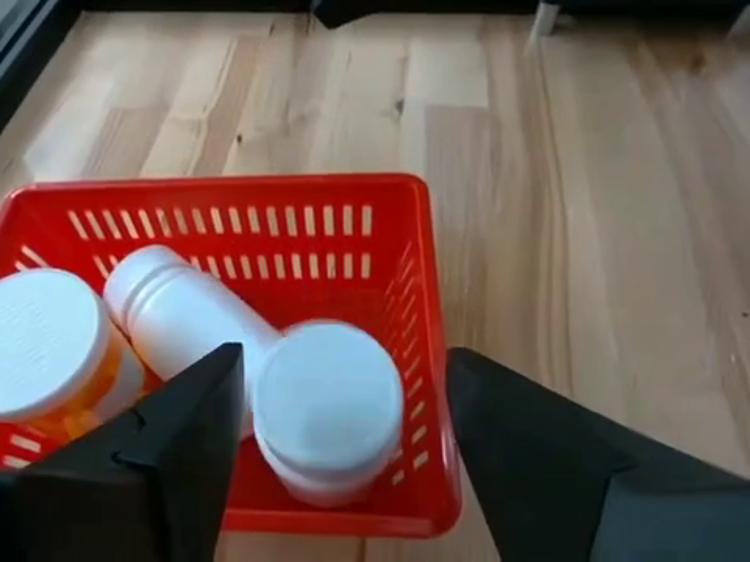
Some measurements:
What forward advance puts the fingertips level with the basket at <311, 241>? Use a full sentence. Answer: Moving straight along its axis, the tool tip reaches the level of the basket after 0.093 metres.
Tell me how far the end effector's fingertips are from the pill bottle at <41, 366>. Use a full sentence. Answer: The Euclidean distance from the gripper fingertips to the pill bottle at <41, 366> is 0.083 metres.
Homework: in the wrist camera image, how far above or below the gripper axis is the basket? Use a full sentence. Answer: Aligning the fingers with the basket, as seen in the wrist camera, takes a vertical move of 0.005 metres up.
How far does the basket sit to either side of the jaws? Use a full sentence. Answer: To be in line with the basket, the fingertips should slide 0.008 metres left.
